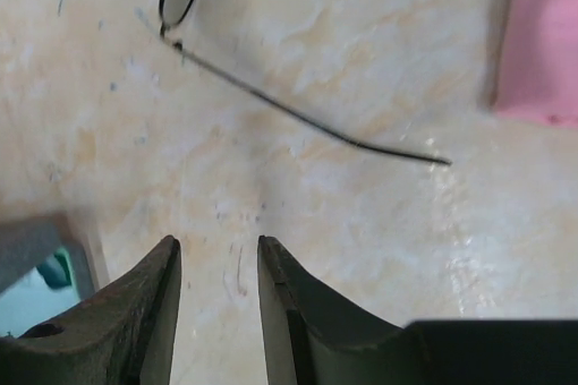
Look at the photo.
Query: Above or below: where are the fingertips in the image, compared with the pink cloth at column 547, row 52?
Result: Below.
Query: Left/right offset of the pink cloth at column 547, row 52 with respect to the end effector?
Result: 12.9cm to the right.
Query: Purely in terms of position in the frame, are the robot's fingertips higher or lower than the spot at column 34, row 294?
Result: Higher.
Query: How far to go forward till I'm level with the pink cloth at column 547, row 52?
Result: About 7.1cm.
